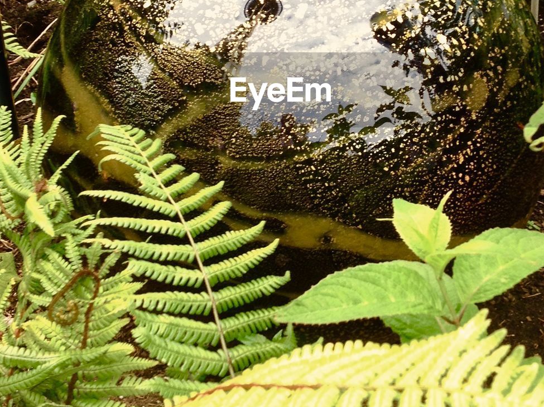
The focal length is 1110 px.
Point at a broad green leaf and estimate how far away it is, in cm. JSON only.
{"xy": [366, 294], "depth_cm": 85.7}
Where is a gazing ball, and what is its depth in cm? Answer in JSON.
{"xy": [322, 27], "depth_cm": 122.4}
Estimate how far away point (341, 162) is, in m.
1.217
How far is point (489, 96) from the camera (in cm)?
128.7
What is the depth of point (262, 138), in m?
1.218
